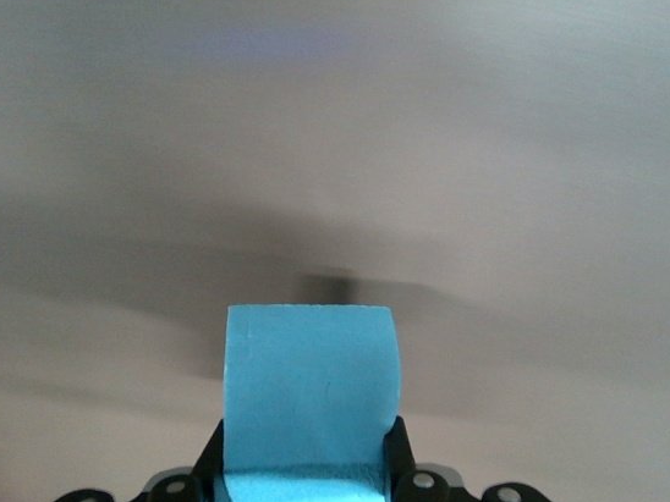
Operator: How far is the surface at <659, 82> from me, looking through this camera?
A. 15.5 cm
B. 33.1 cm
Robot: A. 15.5 cm
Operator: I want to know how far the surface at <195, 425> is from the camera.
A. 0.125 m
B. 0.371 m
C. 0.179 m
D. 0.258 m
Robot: D. 0.258 m
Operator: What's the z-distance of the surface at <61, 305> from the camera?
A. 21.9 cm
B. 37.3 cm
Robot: A. 21.9 cm
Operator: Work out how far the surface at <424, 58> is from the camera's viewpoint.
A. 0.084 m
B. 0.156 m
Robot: B. 0.156 m
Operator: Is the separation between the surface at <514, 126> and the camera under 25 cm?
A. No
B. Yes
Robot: B. Yes
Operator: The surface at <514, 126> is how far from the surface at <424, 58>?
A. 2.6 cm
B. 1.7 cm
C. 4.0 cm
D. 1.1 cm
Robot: C. 4.0 cm
